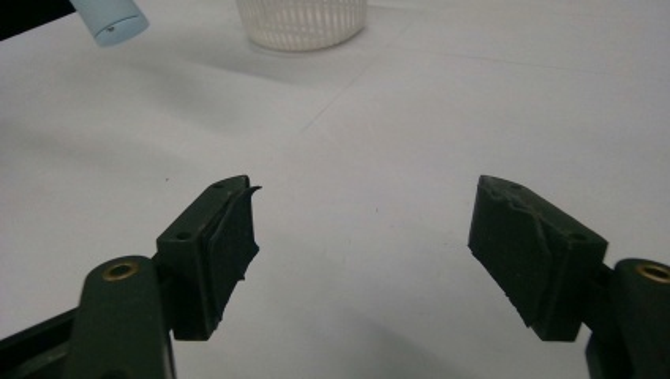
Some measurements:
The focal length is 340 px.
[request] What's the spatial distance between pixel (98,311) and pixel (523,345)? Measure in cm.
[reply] 13.4
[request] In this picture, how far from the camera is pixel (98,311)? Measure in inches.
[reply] 2.2
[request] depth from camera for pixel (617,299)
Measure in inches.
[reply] 2.4
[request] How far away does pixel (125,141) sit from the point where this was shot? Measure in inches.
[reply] 9.8
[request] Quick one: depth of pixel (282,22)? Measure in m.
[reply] 0.297
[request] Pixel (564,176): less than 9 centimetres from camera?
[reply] no
